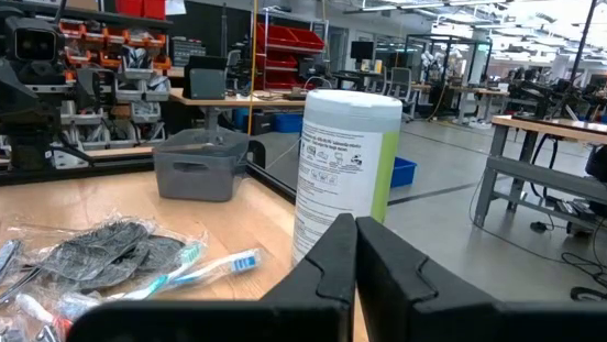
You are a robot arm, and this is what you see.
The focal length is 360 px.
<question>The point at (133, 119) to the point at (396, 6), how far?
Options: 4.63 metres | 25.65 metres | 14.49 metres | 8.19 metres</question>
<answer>4.63 metres</answer>
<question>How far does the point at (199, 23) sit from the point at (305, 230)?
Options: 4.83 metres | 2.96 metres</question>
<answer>4.83 metres</answer>
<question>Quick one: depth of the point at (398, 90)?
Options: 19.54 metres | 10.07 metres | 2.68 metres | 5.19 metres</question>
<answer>5.19 metres</answer>
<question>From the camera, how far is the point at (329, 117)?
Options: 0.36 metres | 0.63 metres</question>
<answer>0.36 metres</answer>
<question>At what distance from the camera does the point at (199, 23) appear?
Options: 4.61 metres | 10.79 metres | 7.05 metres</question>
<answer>4.61 metres</answer>
